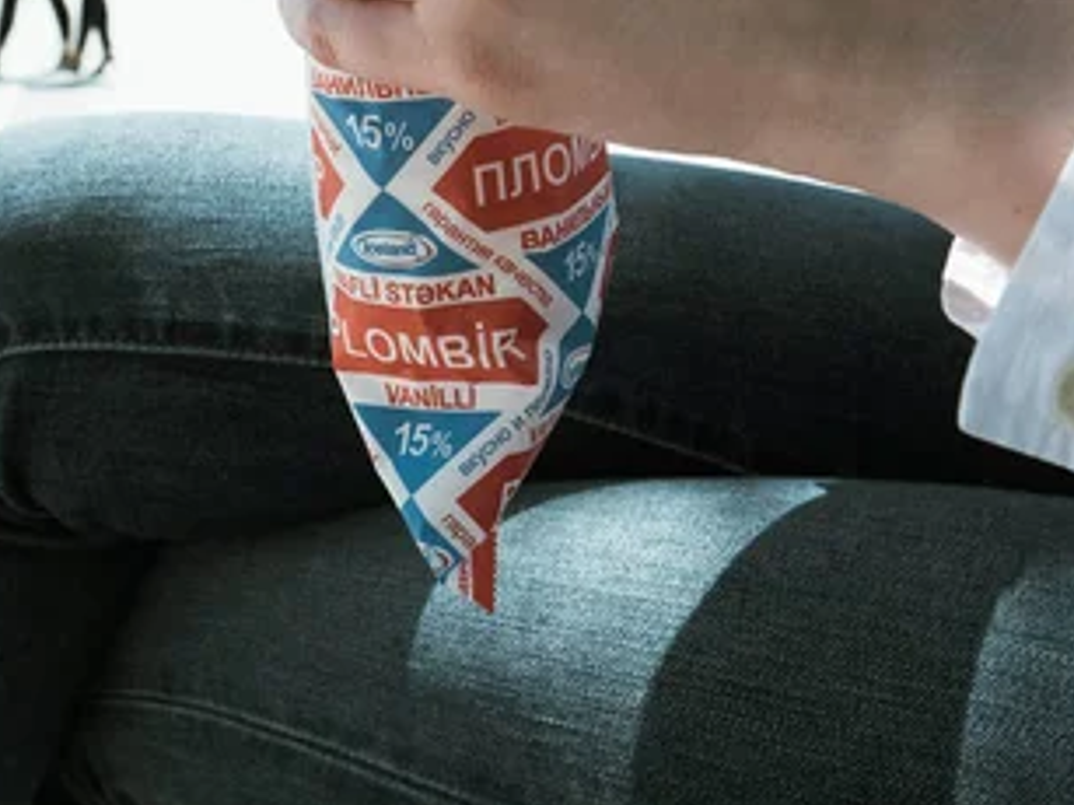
If you stretched a string from the surface at (15, 456) straight to the paper wrapper @ (456, 299), how long would it be, in m? Digits only.
0.127

How far off is the paper wrapper from whoever took this picture, in m? Digits only.
0.518

Checking: how far is the surface at (680, 355) from my camera right now, in m? Digits only.
0.626

So how far away from us is the surface at (15, 456) in this picture, in m? Digits only.
0.585

